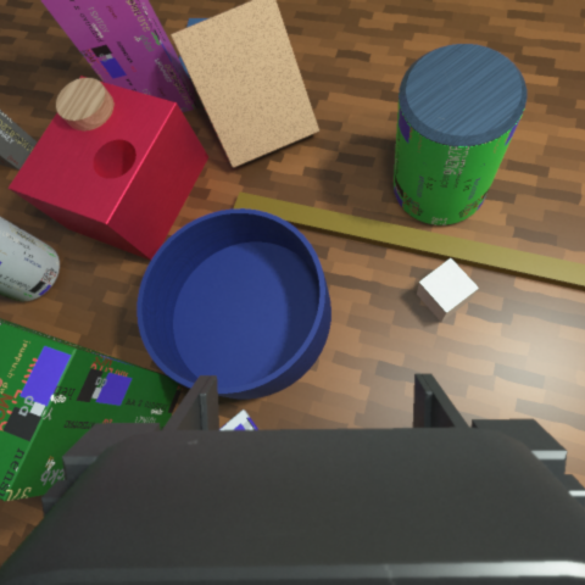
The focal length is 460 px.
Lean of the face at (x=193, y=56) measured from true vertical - 37 degrees
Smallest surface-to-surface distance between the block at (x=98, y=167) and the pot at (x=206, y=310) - 3 centimetres
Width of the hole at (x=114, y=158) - 3 centimetres
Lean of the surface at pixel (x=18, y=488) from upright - 0 degrees
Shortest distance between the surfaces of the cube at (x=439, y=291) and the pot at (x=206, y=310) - 6 centimetres
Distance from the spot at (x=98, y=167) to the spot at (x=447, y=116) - 25 centimetres
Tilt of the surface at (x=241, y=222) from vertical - 0 degrees
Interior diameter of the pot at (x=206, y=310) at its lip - 12 centimetres
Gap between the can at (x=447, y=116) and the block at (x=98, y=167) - 16 centimetres
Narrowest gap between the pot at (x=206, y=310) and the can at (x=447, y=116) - 8 centimetres
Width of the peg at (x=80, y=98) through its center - 4 centimetres
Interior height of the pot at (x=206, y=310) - 5 centimetres
